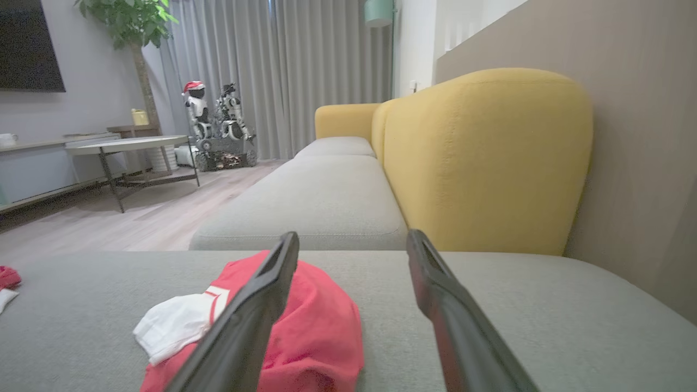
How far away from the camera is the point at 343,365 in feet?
0.641

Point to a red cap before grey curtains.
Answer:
(305, 71)

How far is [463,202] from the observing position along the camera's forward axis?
0.530 m

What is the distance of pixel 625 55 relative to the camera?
1.444ft

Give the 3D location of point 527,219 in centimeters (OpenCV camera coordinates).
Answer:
(35.5, 0.3, 52.7)

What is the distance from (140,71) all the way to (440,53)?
10.346 ft

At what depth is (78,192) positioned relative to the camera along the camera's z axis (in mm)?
2392

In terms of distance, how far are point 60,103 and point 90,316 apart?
3105mm

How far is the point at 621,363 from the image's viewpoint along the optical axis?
0.790 ft

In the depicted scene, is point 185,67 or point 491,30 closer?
point 491,30

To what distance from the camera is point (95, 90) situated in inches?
99.83

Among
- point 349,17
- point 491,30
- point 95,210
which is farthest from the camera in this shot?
point 349,17

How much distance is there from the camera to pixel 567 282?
37.2 cm

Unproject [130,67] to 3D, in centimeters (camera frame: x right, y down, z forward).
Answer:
(-250.6, -173.0, 296.7)

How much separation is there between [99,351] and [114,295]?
0.378 ft

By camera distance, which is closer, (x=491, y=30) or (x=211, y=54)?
(x=491, y=30)

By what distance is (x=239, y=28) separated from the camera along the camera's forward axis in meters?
3.308

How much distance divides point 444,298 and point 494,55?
3.713 ft
